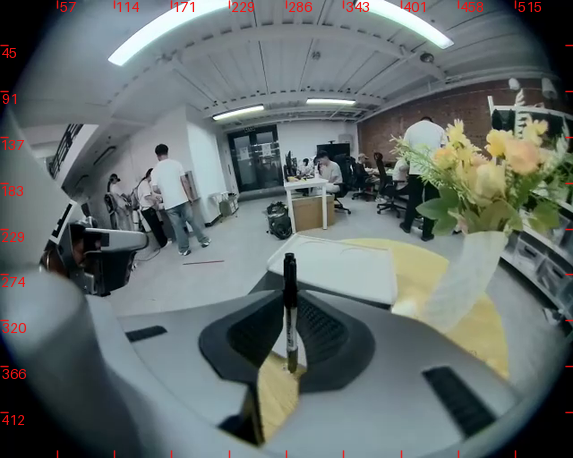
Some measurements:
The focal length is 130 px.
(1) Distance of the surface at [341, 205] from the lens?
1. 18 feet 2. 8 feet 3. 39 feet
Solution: 2
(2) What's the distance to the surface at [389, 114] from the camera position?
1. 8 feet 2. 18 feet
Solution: 1
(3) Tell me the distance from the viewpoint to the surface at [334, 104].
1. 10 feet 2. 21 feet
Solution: 1
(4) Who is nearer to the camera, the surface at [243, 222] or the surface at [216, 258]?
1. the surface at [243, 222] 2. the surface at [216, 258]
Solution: 2
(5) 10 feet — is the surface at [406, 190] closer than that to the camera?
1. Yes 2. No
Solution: 1
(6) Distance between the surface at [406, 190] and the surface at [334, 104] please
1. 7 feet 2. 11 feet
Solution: 2
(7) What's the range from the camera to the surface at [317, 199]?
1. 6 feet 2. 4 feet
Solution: 1
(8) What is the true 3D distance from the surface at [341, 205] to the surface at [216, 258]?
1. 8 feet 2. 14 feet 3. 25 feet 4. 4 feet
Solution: 1
